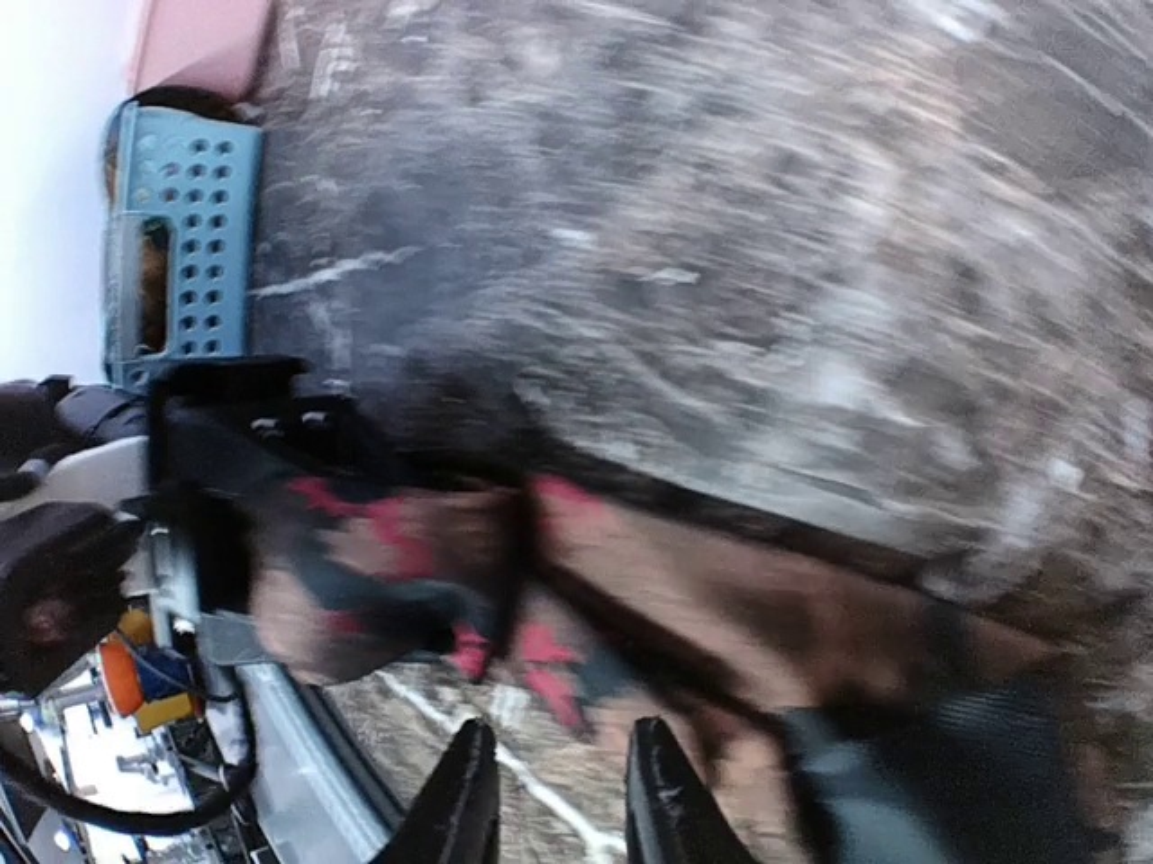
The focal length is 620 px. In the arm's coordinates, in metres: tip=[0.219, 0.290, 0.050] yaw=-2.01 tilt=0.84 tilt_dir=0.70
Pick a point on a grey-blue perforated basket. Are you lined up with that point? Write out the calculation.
Grey-blue perforated basket: pixel (186, 166)
Spot straight below the gripper: (691, 668)
Error right in the image: about -0.297 m
Error up in the image: about 0.178 m
Image right, in the arm's axes = (cos(yaw), sin(yaw)) = (cos(-2.01), sin(-2.01)) = (-0.425, -0.905)
Image up, in the arm's axes = (-sin(yaw), cos(yaw)) = (0.905, -0.425)
Move = error right * image right + error up * image up = -0.297 * (-0.425, -0.905) + 0.178 * (0.905, -0.425) = (0.287, 0.193) m
New position = tip + move = (0.219, 0.290) + (0.287, 0.193) = (0.506, 0.483) m
Length of the move = sqrt(0.287^2 + 0.193^2) = 0.346 m
Lined up (within 0.02 m)? 0.346 >= 0.02, so no
